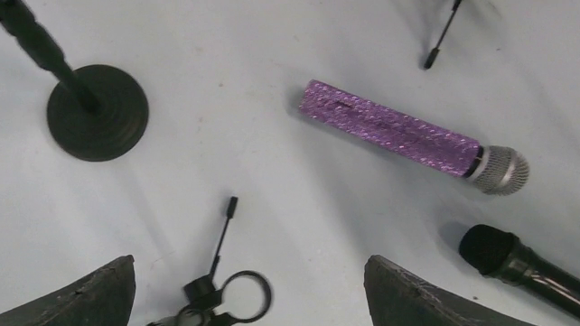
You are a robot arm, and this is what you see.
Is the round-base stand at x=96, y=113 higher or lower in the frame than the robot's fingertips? higher
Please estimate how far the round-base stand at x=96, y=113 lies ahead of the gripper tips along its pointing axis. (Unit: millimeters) 267 millimeters
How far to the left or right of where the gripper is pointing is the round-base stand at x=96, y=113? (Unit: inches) 6.5 inches to the left
